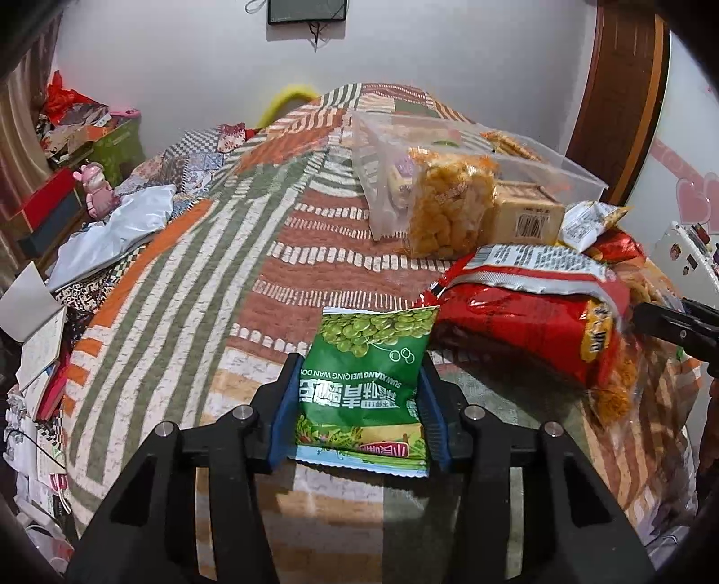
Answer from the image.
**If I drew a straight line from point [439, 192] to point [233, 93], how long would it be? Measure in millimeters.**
~1601 millimeters.

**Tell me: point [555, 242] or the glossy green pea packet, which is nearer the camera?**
The glossy green pea packet.

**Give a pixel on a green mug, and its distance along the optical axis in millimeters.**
I don't see any green mug in this image.

